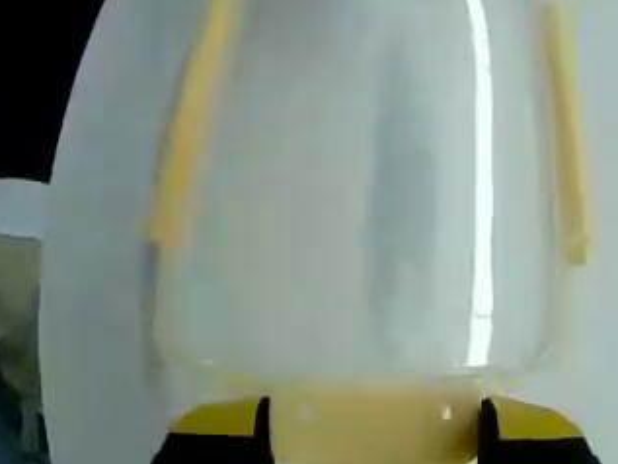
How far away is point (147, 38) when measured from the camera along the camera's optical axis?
0.254 m

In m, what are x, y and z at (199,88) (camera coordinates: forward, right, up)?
(0.248, -0.073, 0.091)

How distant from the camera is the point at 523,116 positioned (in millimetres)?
240

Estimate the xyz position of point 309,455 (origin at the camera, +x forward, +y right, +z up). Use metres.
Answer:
(0.100, -0.002, -0.060)

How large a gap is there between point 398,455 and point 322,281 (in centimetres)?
12.9

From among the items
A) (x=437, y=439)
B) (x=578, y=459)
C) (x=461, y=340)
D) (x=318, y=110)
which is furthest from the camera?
(x=318, y=110)

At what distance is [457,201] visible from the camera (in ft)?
0.747

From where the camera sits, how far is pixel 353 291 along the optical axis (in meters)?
0.221

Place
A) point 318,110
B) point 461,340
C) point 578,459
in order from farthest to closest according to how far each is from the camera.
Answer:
point 318,110 → point 461,340 → point 578,459

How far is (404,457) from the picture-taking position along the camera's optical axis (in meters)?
0.098

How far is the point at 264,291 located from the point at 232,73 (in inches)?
5.43

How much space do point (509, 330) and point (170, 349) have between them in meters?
0.203

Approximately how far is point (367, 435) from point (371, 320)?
11.8 centimetres

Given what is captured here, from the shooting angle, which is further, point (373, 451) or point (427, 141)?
point (427, 141)

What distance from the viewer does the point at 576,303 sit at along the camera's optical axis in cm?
23.1

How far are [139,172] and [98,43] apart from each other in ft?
0.371

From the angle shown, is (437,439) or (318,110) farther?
(318,110)

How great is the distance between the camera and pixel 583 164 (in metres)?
0.243

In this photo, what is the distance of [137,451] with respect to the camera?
8.61 inches

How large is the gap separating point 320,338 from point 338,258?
45 millimetres

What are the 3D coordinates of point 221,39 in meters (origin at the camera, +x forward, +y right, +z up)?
(0.254, -0.064, 0.129)

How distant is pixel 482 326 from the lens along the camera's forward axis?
8.54 inches

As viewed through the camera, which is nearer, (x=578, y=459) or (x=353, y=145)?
(x=578, y=459)
